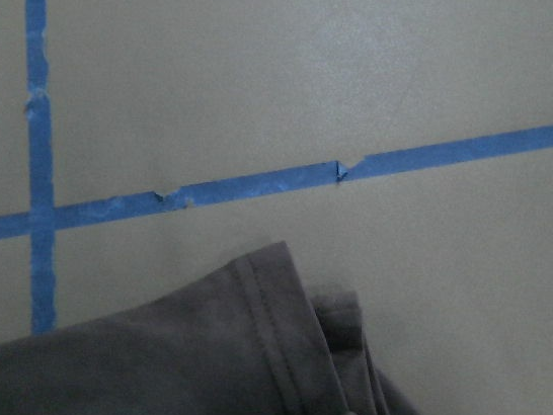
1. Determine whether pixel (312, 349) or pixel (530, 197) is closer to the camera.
Pixel (312, 349).
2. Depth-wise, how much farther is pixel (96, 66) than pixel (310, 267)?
Approximately 31 mm.
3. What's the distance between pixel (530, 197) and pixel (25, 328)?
Approximately 211 mm.
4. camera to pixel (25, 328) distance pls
Approximately 183 mm.
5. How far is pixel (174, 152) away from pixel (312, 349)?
Approximately 102 mm.
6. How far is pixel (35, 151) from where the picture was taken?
Approximately 207 mm.
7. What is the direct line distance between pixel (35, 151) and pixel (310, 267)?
Approximately 131 mm.
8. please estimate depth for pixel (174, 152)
Approximately 205 mm.
